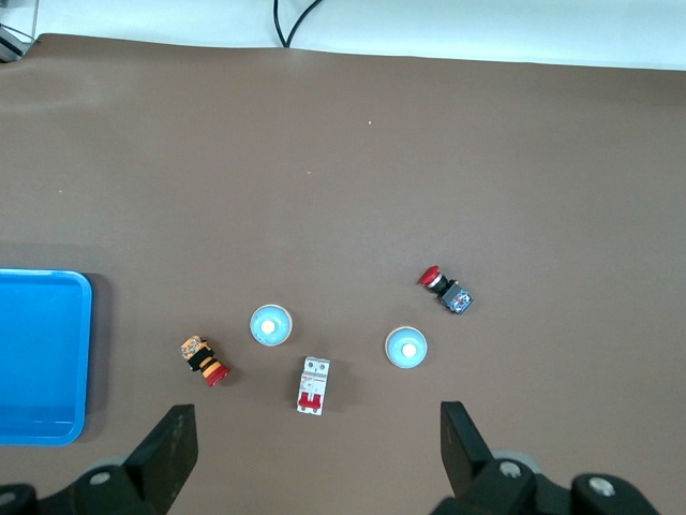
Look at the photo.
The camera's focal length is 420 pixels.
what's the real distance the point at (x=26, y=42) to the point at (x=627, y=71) I'd say 991 millimetres.
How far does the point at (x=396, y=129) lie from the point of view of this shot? 669 millimetres or so.
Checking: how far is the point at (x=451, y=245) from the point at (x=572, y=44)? Estimated: 385 millimetres.
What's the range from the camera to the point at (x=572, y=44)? I'd say 669 millimetres.
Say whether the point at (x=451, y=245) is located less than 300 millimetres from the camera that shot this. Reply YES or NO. NO
